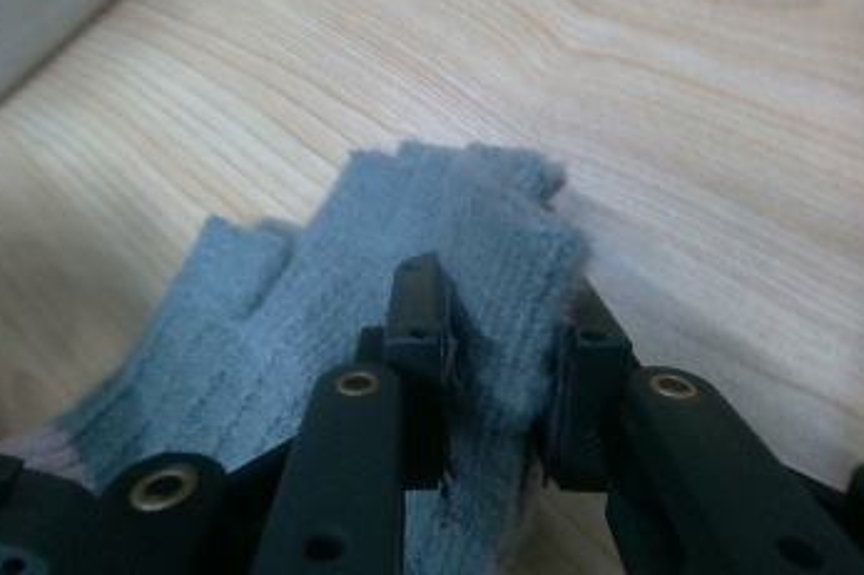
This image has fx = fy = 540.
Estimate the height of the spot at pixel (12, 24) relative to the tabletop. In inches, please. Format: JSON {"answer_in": 0.8}
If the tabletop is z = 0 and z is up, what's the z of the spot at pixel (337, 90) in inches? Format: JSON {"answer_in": 0.0}
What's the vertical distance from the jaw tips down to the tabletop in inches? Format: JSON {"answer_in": 0.8}
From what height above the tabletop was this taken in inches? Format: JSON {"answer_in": 4.8}
